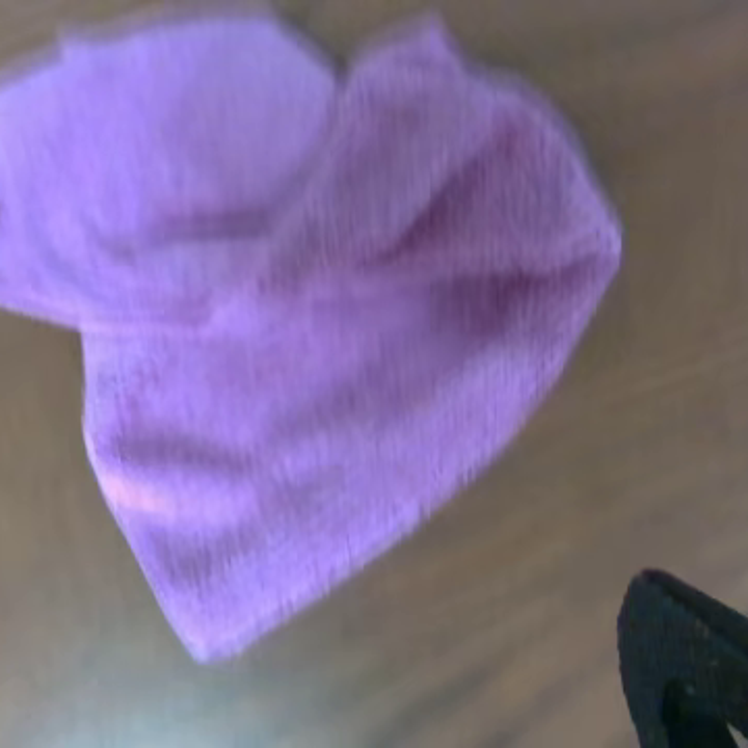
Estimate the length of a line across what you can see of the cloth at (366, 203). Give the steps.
Real size ≈ 17.9 cm
Edges: (86, 383), (538, 94)
Size in the image = sqrt((538 - 86)^2 + (383 - 94)^2) = 536 px
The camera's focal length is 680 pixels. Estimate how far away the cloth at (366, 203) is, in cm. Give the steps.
Distance from the camera = focal length * real size / size in the image = 680 * 17.9 / 536 = 22.7 cm
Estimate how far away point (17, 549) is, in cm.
23.5
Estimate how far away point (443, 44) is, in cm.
23.8
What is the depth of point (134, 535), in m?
0.23
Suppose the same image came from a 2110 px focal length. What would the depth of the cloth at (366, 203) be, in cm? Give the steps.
Distance from the camera = focal length * real size / size in the image = 2110 * 17.9 / 536 = 70.5 cm
